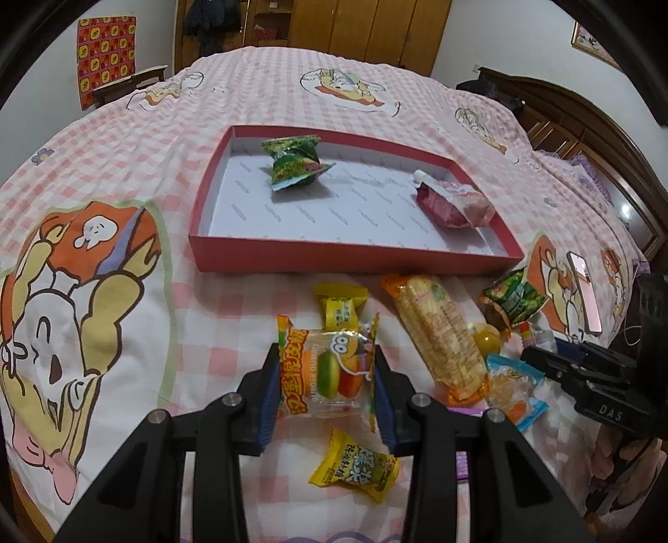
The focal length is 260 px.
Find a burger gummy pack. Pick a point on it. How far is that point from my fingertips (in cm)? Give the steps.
Where the fingertips would meet: pixel (322, 352), depth ≈ 13.1 cm
Burger gummy pack: pixel (328, 368), depth ≈ 10.0 cm
Forward = object depth - fingertip depth = 10.0 - 13.1 = -3.1 cm
Right of the fingertips ≈ 0.2 cm
Down from the fingertips ≈ -0.1 cm
Straight-line distance = sqrt(forward^2 + right^2 + down^2) = sqrt((-3.1)^2 + 0.2^2 + (-0.1)^2) = 3.1 cm
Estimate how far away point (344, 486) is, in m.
0.103
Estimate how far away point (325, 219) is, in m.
0.200
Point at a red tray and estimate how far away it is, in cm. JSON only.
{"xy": [355, 254], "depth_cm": 15.1}
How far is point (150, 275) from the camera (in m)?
0.148
